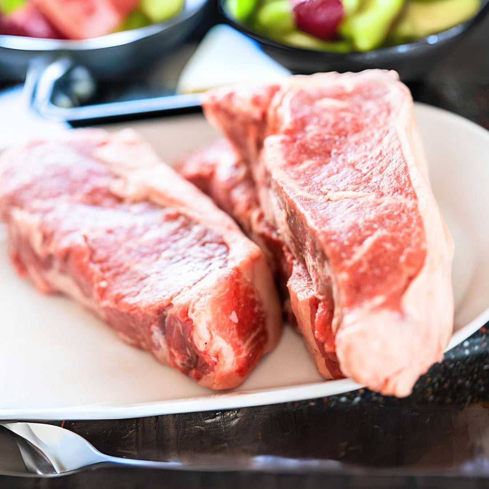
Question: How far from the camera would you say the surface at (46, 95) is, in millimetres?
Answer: About 653mm from the camera.

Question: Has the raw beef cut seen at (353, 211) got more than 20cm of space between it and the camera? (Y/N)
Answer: Y.

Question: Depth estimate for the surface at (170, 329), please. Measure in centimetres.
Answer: Roughly 48.3cm.

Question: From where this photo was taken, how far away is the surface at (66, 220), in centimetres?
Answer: Its depth is about 53.3cm.

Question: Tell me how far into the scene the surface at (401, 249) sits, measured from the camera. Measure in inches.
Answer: It's about 16.9in away.

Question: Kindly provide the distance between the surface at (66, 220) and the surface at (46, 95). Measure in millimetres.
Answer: roughly 164mm

